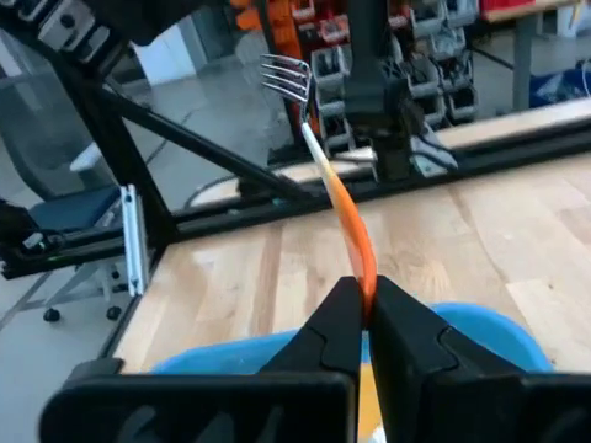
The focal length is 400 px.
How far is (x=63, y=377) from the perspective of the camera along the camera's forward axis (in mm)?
1656

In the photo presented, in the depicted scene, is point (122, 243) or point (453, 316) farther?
point (122, 243)

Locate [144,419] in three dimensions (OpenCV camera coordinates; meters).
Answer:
(-0.013, 0.018, 0.036)

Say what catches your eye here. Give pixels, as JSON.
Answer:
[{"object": "fork", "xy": [325, 172]}]

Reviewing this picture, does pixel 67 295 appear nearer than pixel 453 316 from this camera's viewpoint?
No

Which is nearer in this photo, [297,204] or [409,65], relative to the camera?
[297,204]

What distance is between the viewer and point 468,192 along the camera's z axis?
20.23 inches

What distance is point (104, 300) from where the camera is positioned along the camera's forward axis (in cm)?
204.3

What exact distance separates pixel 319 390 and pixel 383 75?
497 millimetres

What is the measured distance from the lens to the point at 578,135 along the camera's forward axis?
1.739 ft

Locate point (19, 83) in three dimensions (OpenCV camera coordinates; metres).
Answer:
(-1.249, -0.628, 1.869)

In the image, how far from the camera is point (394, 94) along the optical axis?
48.6 centimetres

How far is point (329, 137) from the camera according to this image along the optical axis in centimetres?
230.0

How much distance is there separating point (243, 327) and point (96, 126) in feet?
1.044

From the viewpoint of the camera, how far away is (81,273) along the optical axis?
2192 millimetres

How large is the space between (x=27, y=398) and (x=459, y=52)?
241.2 cm

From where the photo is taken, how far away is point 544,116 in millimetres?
620

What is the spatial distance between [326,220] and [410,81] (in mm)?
1765
